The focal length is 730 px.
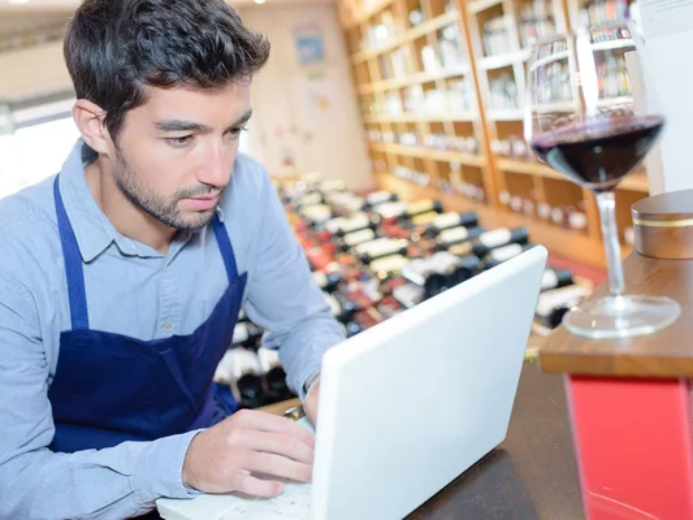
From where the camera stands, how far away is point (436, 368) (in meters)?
0.79

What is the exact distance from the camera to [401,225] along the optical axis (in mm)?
4531

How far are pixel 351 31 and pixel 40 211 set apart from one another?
9070 mm

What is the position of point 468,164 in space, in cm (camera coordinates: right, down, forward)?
(120, -94, 717)

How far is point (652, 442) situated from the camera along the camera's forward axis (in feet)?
2.13

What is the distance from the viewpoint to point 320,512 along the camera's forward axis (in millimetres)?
752

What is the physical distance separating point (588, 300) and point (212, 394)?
1.23 m

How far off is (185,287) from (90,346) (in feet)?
0.71

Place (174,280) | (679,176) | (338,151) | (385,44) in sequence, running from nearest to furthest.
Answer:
(679,176), (174,280), (385,44), (338,151)

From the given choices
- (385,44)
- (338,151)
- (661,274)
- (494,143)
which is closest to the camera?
(661,274)

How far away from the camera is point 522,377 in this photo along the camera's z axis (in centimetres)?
125

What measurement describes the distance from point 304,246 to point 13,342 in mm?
3392

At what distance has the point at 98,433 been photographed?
4.69 feet

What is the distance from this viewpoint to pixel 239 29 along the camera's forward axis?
1.30 meters

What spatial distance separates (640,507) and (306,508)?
407 mm

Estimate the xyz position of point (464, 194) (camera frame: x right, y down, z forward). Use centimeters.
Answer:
(116, -64, 714)

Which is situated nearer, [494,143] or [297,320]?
[297,320]

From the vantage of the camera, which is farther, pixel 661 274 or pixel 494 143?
pixel 494 143

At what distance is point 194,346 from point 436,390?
30.0 inches

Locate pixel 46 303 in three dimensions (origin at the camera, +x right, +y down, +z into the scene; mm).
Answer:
(-524, 76, 1273)

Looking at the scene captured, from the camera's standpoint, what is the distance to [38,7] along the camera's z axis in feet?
25.5

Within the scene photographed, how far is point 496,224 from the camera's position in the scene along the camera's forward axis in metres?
6.25

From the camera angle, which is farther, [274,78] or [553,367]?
[274,78]
